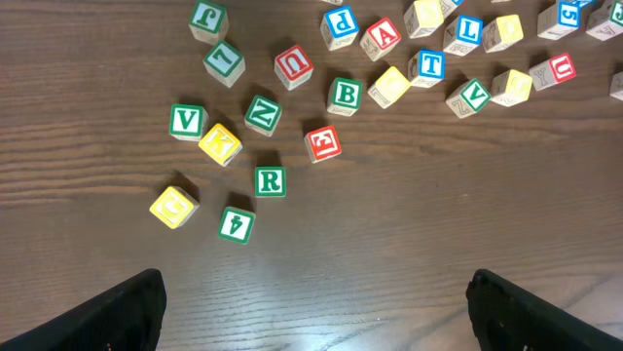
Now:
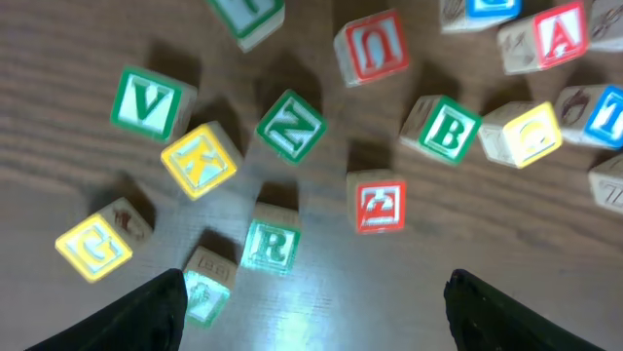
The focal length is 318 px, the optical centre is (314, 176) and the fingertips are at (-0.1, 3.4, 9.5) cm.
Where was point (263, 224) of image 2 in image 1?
[262, 169]
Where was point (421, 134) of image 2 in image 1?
[332, 98]
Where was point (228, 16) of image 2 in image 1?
[216, 67]
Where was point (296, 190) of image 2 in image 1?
[277, 156]
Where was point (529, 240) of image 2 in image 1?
[429, 151]
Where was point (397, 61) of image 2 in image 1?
[307, 66]
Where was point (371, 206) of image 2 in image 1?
[319, 143]
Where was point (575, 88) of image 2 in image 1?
[411, 58]
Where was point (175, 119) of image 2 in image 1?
[202, 125]
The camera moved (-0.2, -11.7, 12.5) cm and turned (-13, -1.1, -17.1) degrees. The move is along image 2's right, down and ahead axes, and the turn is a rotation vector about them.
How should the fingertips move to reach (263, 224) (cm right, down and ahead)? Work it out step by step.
Same point in image 1: (262, 169)
Lens distortion: small
Without the rotation = (262, 169) rotated by (13, 1.1, 17.1) degrees = (282, 82)
Parallax in y = 82 - 224 = -142 px
Pixels from centre = 82 - 176 = -94 px
Depth = (focal length * move down - pixels from centre * move ahead) / parallax = (318 * (-11.7) - (-94) * 12.5) / (-142) = (-3720.6 - (-1175)) / (-142) = -2545.6 / (-142) = 17.9 cm
Right of the camera = (x - centre x) * depth / focal length = (263 - 314) * 17.9 / 318 = -2.9 cm
Down from the camera = (y - centre y) * depth / focal length = (224 - 176) * 17.9 / 318 = 2.7 cm
Offset = (right, down, depth) - fingertips = (-2.9, 2.7, 17.9) - (-0.1, 3.4, 9.5) = (-2.8, -0.7, 8.4) cm
If I closed now, would that point be between the fingertips? no
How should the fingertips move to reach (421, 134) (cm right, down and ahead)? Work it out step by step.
Same point in image 1: (332, 98)
Lens distortion: small
Without the rotation = (332, 98) rotated by (13, 1.1, 17.1) degrees = (375, 27)
Parallax in y = 27 - 134 = -107 px
Pixels from centre = 27 - 176 = -149 px
Depth = (focal length * move down - pixels from centre * move ahead) / parallax = (318 * (-11.7) - (-149) * 12.5) / (-107) = (-3720.6 - (-1862.5)) / (-107) = -1858.1 / (-107) = 17.4 cm
Right of the camera = (x - centre x) * depth / focal length = (421 - 314) * 17.4 / 318 = 5.9 cm
Down from the camera = (y - centre y) * depth / focal length = (134 - 176) * 17.4 / 318 = -2.3 cm
Offset = (right, down, depth) - fingertips = (5.9, -2.3, 17.4) - (-0.1, 3.4, 9.5) = (6.0, -5.7, 7.9) cm
If I closed now, would that point be between the fingertips? no
